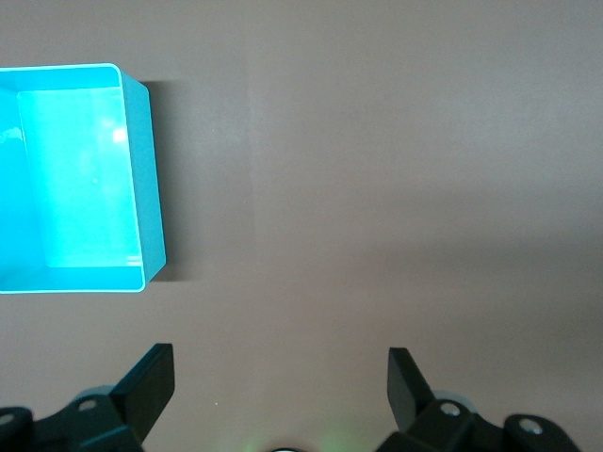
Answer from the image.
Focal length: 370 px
closest between the spot at x=225, y=332 and the spot at x=271, y=52:
the spot at x=271, y=52
the spot at x=230, y=158 depth estimate:
596 millimeters
camera depth of the spot at x=202, y=32:
560 millimeters
lens-to-spot at x=305, y=254 distance:
622 millimeters
lens-to-spot at x=211, y=213 distance:
615 millimeters
viewer distance to the spot at x=357, y=19:
547 millimeters
straight-line distance the spot at x=230, y=158 to the spot at x=225, y=332:
309 millimeters
